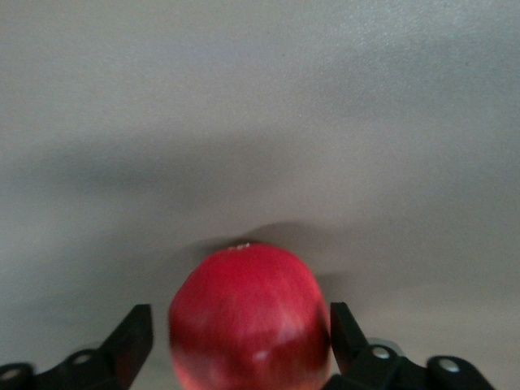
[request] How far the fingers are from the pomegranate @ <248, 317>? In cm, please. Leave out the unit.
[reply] 4.1
